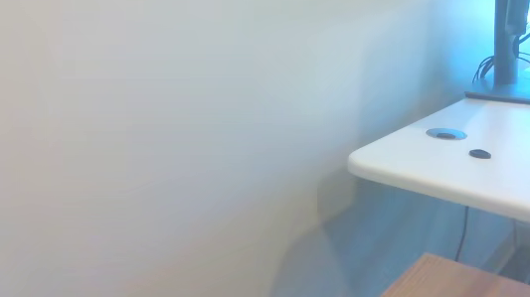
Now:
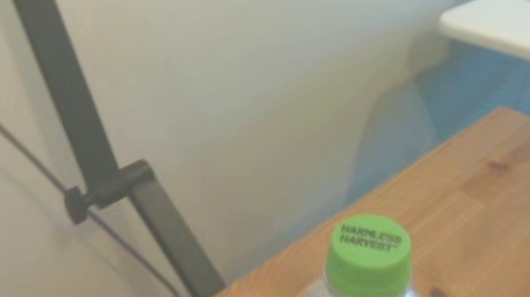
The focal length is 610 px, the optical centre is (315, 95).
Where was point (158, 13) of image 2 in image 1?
[30, 168]
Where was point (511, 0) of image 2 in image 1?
[417, 138]
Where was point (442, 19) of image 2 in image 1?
[352, 159]
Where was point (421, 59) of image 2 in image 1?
[330, 202]
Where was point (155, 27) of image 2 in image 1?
[26, 185]
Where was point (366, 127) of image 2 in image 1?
[276, 283]
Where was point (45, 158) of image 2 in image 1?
out of view
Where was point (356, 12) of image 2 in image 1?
[261, 155]
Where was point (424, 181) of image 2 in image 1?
out of view
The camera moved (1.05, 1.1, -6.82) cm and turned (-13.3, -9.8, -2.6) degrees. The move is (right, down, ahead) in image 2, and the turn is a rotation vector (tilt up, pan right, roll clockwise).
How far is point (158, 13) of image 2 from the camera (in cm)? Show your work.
Match in image 1: (30, 168)
Lens distortion: small
With the camera's turn undone = (30, 168) rotated by (13.3, 9.8, 2.6) degrees = (149, 15)
Disparity in x = 149 − 158 = -9 px, too small to triangulate
Depth by eye ≈ 66.4 cm
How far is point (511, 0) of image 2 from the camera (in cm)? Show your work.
Match in image 1: (417, 138)
Lens distortion: small
With the camera's turn undone = (417, 138) rotated by (13.3, 9.8, 2.6) degrees = (532, 1)
Disparity in x = 532 − 511 = 21 px
Pixels from centre = 532 − 315 = 217 px
Depth = (focal length × move right − pixels from centre × move ahead) / disparity = (610 × 1.05 − 217 × (-6.82)) / 21 = (640.5 − (-1479.94)) / 21 = 2120.44 / 21 = 101.0 cm
